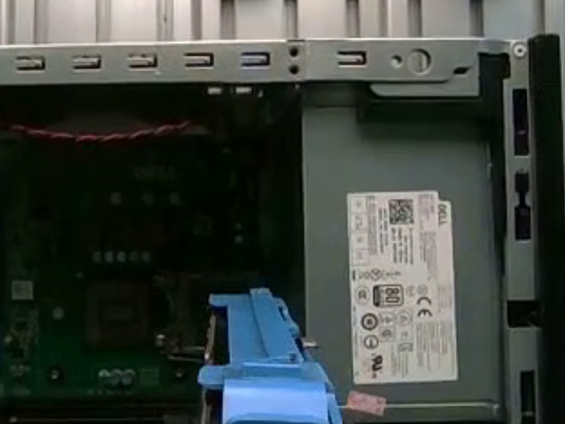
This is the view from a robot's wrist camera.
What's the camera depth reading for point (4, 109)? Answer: roughly 29cm
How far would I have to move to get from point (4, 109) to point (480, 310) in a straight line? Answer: roughly 21cm
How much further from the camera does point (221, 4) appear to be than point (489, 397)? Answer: roughly 14cm
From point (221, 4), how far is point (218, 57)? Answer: roughly 19cm
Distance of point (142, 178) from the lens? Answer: roughly 42cm
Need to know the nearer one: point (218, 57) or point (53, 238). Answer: point (218, 57)
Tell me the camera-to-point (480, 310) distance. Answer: roughly 30cm
